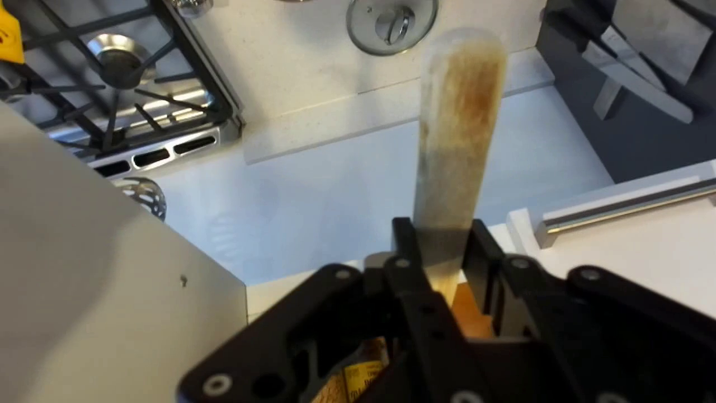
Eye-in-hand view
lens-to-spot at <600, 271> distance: 12.0cm.
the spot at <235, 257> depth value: 78.5cm.
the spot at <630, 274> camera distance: 34.8cm.
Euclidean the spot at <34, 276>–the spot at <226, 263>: 60.8cm.
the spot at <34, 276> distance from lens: 18.9cm.
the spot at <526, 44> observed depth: 88.4cm.
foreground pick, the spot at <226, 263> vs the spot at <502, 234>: The spot at <502, 234>.
